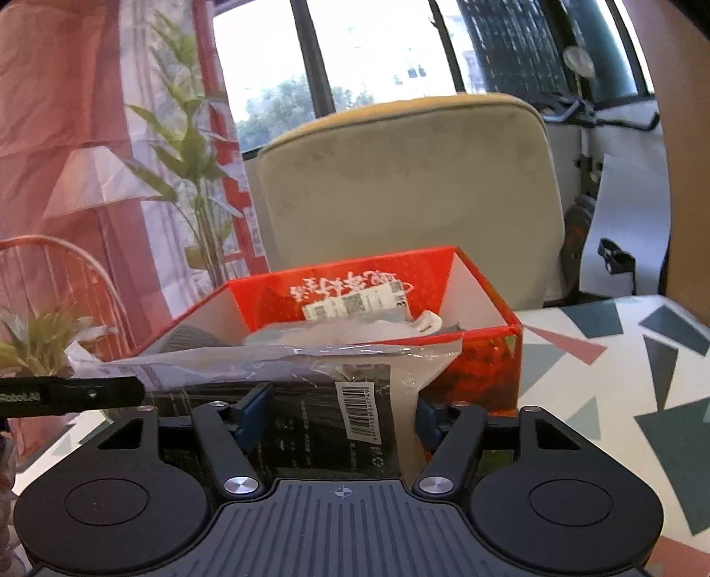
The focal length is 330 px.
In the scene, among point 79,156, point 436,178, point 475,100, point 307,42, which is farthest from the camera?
point 307,42

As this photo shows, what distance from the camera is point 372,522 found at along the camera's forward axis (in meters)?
0.047

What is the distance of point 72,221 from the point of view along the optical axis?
42.1cm

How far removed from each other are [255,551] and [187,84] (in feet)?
3.111

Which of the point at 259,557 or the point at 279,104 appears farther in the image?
the point at 279,104

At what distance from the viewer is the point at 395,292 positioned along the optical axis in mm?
399

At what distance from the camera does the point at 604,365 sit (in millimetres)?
279

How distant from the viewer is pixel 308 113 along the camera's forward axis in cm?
161.2

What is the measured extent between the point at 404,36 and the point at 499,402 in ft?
6.420

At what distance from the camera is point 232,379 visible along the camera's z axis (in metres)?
0.150

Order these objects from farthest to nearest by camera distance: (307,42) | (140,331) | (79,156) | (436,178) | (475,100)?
1. (307,42)
2. (140,331)
3. (79,156)
4. (436,178)
5. (475,100)

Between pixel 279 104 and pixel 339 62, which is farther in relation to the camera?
pixel 279 104

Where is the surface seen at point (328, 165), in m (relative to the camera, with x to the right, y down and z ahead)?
(-0.013, -0.184, 0.395)

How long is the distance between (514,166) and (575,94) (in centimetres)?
172.5

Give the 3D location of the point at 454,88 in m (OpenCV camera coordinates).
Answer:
(0.617, -1.183, 1.407)

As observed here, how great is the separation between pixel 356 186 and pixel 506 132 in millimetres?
205

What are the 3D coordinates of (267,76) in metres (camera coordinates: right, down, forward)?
(-0.415, -1.361, 1.550)

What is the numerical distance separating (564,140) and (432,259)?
1.480m

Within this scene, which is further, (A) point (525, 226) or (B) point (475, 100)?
(A) point (525, 226)

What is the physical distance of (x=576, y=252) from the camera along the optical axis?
120.1cm

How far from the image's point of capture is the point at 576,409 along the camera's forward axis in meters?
0.243

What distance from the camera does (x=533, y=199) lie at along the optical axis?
1.239 ft

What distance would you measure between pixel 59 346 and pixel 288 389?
20.09 inches
